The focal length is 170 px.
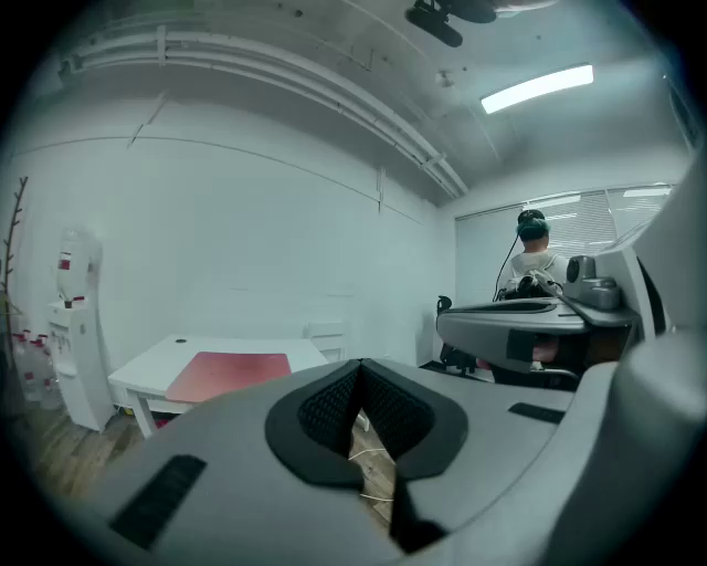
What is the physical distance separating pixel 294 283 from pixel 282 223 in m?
0.481

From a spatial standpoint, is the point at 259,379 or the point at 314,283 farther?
the point at 314,283

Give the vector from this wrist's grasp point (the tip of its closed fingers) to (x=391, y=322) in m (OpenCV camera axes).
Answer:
(0.407, 0.425, 1.763)

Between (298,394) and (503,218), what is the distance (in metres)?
2.800

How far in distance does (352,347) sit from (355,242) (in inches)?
40.45

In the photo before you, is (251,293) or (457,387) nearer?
(457,387)

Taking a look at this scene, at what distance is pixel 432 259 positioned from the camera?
2394 millimetres

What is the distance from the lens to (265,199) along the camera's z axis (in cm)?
112.8

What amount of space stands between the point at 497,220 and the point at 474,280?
917mm

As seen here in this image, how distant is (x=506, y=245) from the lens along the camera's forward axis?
5.775ft

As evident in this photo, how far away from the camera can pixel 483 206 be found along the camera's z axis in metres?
1.993

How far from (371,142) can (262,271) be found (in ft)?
6.600

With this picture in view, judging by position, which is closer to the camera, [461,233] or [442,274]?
[461,233]

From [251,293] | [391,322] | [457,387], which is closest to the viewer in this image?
[457,387]

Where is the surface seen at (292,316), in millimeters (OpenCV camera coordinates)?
(-499, 283, 1253)

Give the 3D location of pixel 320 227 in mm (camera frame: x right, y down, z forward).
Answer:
(-302, -468, 1398)

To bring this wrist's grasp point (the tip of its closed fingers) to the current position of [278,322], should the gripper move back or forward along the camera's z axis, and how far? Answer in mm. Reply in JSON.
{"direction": "forward", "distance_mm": 1083}

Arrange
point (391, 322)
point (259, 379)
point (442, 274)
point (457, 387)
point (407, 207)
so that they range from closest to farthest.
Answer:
point (457, 387), point (259, 379), point (391, 322), point (407, 207), point (442, 274)

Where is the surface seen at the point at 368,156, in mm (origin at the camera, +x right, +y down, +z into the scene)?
(152, -1482, 1715)

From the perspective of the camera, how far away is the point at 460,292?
2349 millimetres

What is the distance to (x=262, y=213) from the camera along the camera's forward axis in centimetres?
112.1

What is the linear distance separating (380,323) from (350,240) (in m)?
0.929

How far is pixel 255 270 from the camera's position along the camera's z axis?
3.632 ft

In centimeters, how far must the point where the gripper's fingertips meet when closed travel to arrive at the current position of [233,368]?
76.7

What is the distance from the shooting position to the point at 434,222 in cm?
247.9

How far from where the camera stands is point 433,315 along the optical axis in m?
2.408

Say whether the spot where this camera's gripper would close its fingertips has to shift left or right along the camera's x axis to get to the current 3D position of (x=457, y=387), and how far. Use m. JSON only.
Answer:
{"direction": "right", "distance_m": 0.038}
